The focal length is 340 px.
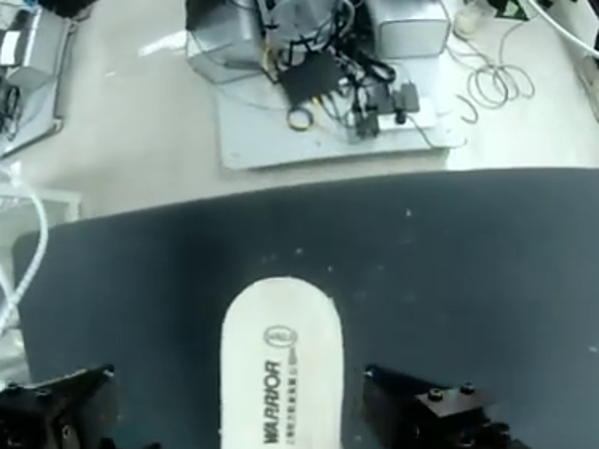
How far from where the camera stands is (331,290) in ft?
1.158

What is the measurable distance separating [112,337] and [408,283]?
40.3 centimetres

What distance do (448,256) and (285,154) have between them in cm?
79.8

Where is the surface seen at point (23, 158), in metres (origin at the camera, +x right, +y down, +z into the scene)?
(-1.592, -0.440, 1.476)

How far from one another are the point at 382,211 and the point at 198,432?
1.197ft

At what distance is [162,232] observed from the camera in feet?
1.316

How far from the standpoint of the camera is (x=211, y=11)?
0.877 metres

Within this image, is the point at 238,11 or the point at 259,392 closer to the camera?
the point at 259,392

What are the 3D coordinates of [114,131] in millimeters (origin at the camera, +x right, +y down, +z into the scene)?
(-812, -440, 1320)

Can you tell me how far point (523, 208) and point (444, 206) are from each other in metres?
0.097

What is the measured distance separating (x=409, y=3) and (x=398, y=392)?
0.992 meters

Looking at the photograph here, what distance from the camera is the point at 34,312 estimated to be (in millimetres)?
462

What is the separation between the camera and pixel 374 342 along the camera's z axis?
34.0cm

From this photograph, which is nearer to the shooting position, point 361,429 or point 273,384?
point 273,384

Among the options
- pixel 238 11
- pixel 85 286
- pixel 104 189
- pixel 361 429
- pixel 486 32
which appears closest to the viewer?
pixel 361 429

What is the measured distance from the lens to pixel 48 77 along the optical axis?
1.335 metres

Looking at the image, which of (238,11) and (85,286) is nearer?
(85,286)

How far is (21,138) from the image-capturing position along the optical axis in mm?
1402

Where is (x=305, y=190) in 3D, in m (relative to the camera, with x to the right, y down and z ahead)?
(0.007, -0.036, 0.364)

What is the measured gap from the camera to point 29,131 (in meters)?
1.381

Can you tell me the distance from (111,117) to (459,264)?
1.530 meters

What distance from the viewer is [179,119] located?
1245 millimetres

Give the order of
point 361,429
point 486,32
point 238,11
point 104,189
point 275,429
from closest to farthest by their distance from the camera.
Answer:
point 275,429
point 361,429
point 238,11
point 486,32
point 104,189
